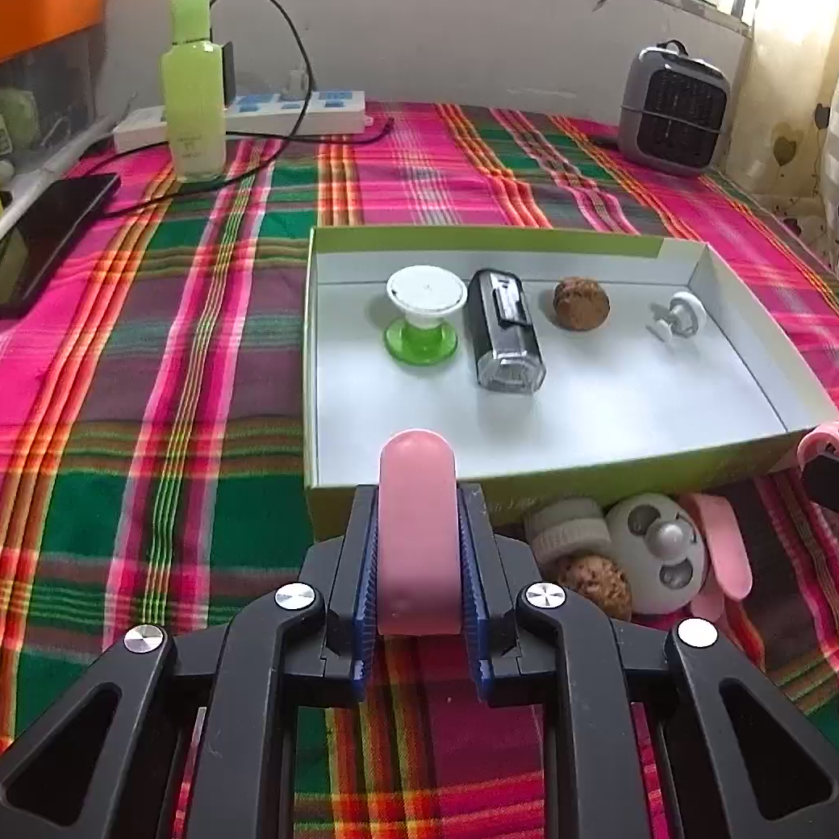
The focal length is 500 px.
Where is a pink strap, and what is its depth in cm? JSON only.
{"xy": [418, 544], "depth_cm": 10.3}
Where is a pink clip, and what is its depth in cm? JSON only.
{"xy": [835, 438], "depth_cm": 13.2}
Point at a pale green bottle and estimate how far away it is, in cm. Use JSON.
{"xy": [194, 63], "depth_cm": 28.3}
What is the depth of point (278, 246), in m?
0.281
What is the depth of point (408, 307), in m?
0.201
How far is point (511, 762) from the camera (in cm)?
11.4
